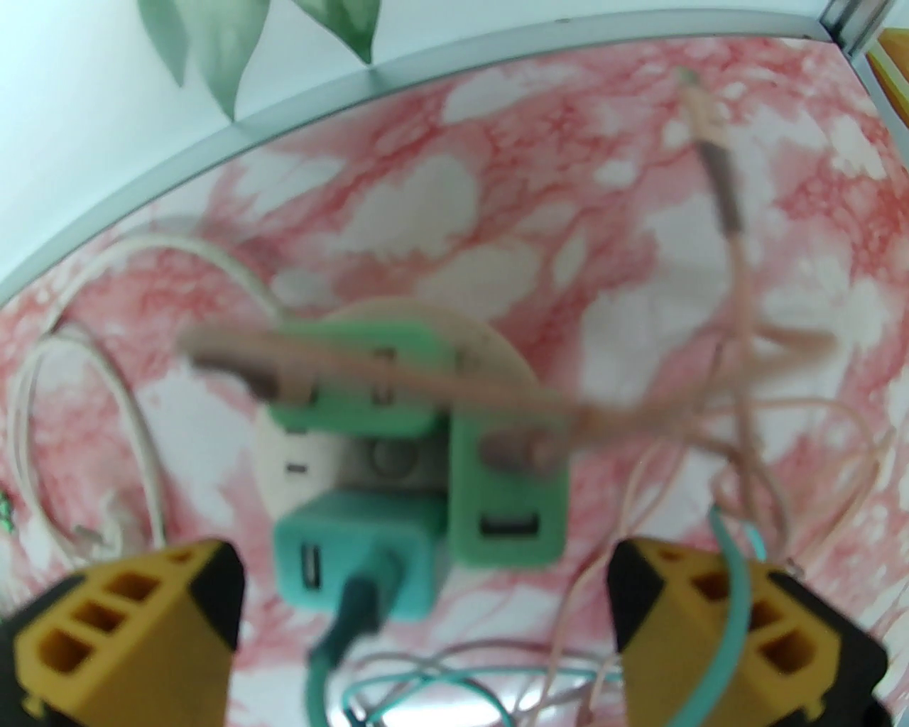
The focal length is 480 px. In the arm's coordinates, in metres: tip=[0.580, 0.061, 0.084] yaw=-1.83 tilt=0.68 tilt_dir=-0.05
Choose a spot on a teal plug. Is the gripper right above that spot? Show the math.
Teal plug: at (345, 534)
Going straight down, the gripper lands at: (441, 571)
Gap right in the picture ≈ -0.022 m
Gap up in the picture ≈ 0.008 m
Picture right, in the arm's axes = (cos(yaw), sin(yaw)) = (cos(-1.83), sin(-1.83)) = (-0.256, -0.967)
Picture up, in the arm's axes = (-sin(yaw), cos(yaw)) = (0.967, -0.256)
Move = gap right * picture right + gap up * picture up = -0.022 * (-0.256, -0.967) + 0.008 * (0.967, -0.256) = (0.013, 0.019) m
New position = tip + move = (0.580, 0.061) + (0.013, 0.019) = (0.593, 0.080) m
Distance to move = sqrt(0.013^2 + 0.019^2) = 0.023 m
Lined up (within 0.02 m)? 0.023 >= 0.02, so no
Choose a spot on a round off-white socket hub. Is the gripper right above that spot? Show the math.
Round off-white socket hub: at (310, 463)
Going straight down, the gripper lands at: (441, 571)
Gap right in the picture ≈ -0.048 m
Gap up in the picture ≈ 0.021 m
Picture right, in the arm's axes = (cos(yaw), sin(yaw)) = (cos(-1.83), sin(-1.83)) = (-0.256, -0.967)
Picture up, in the arm's axes = (-sin(yaw), cos(yaw)) = (0.967, -0.256)
Move = gap right * picture right + gap up * picture up = -0.048 * (-0.256, -0.967) + 0.021 * (0.967, -0.256) = (0.033, 0.041) m
New position = tip + move = (0.580, 0.061) + (0.033, 0.041) = (0.613, 0.102) m
Distance to move = sqrt(0.033^2 + 0.041^2) = 0.053 m
Lined up (within 0.02 m)? 0.053 >= 0.02, so no
